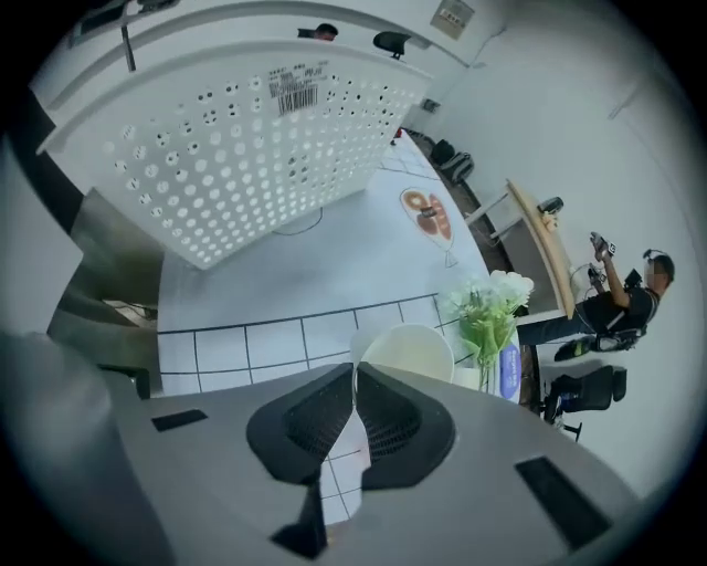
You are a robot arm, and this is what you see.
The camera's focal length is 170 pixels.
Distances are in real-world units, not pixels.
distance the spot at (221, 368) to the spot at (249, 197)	19 centimetres
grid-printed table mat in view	Y
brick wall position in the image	not in view
